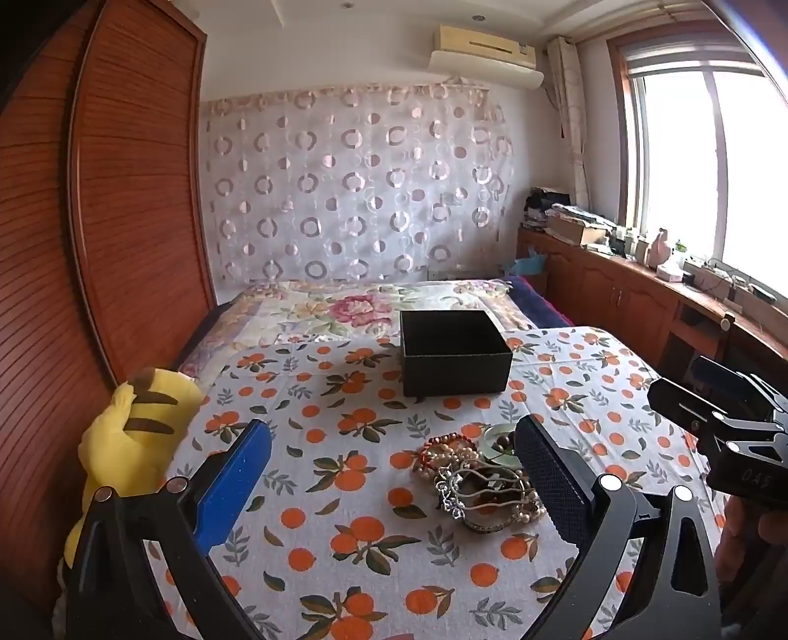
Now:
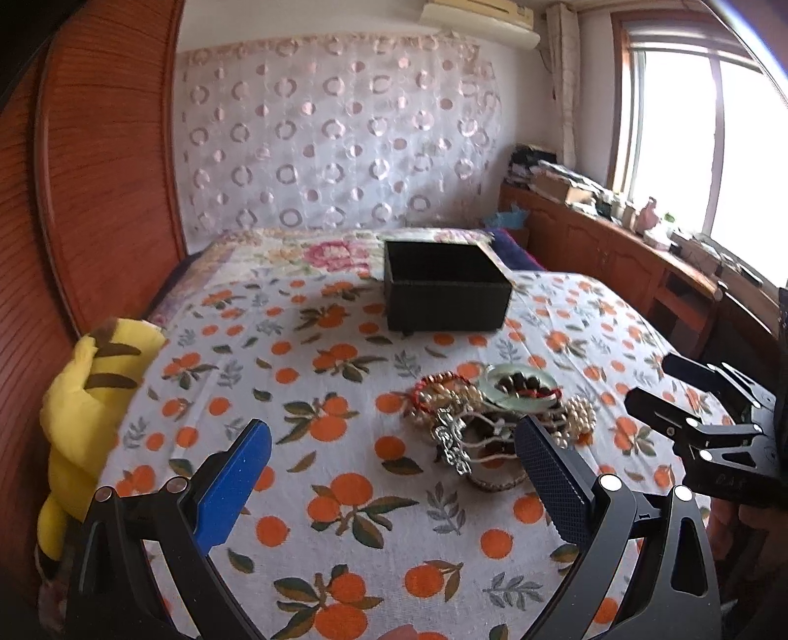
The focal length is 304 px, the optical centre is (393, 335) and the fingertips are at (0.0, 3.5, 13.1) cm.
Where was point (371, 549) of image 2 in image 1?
[380, 575]
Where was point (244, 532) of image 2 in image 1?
[277, 560]
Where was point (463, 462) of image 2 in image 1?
[458, 509]
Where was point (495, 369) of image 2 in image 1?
[494, 429]
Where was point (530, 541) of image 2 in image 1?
[513, 573]
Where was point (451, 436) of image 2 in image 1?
[449, 488]
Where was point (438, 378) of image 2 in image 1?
[443, 439]
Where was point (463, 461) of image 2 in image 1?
[458, 508]
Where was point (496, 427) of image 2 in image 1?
[490, 481]
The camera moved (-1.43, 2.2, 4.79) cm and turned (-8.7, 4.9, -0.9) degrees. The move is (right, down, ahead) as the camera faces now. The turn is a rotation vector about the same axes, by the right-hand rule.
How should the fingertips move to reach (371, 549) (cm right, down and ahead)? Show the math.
In image 1: (380, 575)
Lens distortion: too large to triangulate
Depth by eye ≈ 14.3 cm
Right of the camera ≈ -1.3 cm
Down from the camera ≈ 12.4 cm
From the fingertips = (right, down, depth) - fingertips = (-1.3, 12.4, 14.3) - (0.0, 3.5, 13.1) = (-1.3, 8.9, 1.2) cm
Is that point where the fingertips would close? no
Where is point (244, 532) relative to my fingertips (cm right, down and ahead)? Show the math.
In image 1: (277, 560)
Lens distortion: too large to triangulate
Depth by eye ≈ 13.9 cm
Right of the camera ≈ -9.1 cm
Down from the camera ≈ 12.1 cm
From the fingertips = (right, down, depth) - fingertips = (-9.1, 12.1, 13.9) - (0.0, 3.5, 13.1) = (-9.1, 8.6, 0.8) cm
Is that point where the fingertips would close? no
